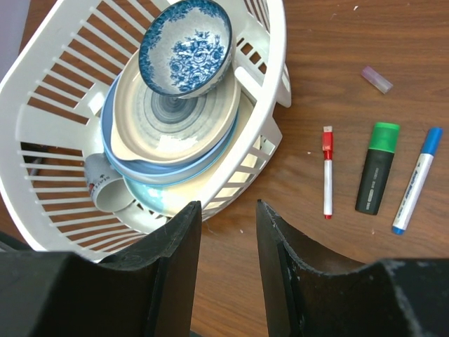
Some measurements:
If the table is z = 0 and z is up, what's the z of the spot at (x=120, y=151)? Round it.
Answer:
9cm
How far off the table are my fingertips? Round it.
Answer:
23cm
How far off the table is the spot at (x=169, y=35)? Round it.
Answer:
10cm
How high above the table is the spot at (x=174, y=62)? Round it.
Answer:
8cm
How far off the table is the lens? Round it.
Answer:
36cm
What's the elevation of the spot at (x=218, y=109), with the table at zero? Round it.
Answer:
7cm
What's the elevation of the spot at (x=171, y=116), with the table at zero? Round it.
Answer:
7cm
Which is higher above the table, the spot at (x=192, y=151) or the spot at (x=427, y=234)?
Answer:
The spot at (x=192, y=151)
